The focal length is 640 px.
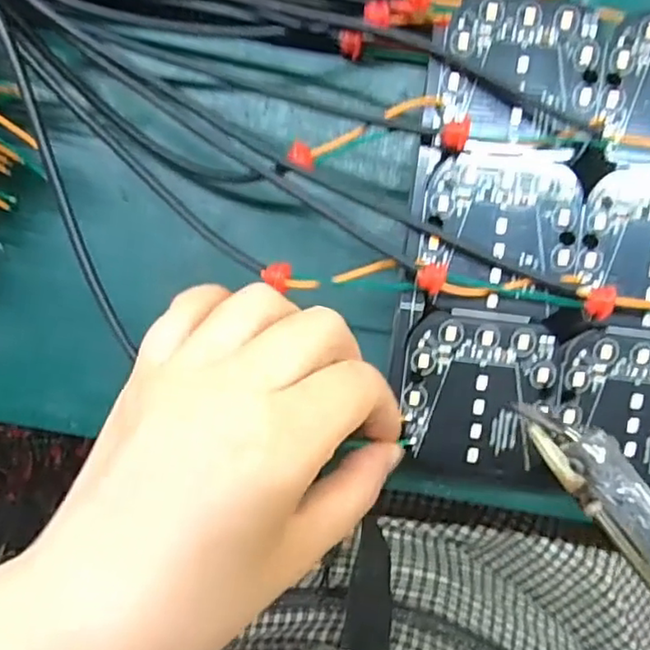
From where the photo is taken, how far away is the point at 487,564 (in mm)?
353

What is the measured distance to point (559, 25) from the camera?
0.711 ft

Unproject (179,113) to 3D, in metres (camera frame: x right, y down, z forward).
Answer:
(-0.056, -0.082, 0.264)

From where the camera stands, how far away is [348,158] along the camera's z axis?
0.26 meters

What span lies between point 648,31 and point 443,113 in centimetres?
7.4

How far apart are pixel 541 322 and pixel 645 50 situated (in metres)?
0.10

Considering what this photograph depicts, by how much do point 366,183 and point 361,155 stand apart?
0.038 feet

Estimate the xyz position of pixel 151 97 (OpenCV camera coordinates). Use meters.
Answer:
(-0.065, -0.087, 0.260)

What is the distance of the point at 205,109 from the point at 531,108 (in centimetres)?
12.7

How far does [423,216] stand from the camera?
22.2cm

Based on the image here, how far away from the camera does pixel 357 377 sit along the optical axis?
18.3cm

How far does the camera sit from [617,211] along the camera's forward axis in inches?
8.45

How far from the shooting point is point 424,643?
28.4 centimetres

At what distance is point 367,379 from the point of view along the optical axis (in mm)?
186

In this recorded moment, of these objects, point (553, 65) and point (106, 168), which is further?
point (106, 168)

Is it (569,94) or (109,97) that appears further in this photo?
(109,97)

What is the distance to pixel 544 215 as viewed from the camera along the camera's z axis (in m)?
0.22

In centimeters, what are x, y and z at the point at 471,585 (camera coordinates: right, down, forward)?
(8.2, 14.4, 33.5)

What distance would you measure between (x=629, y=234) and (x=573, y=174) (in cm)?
2.8

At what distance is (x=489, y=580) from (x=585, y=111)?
0.828 feet
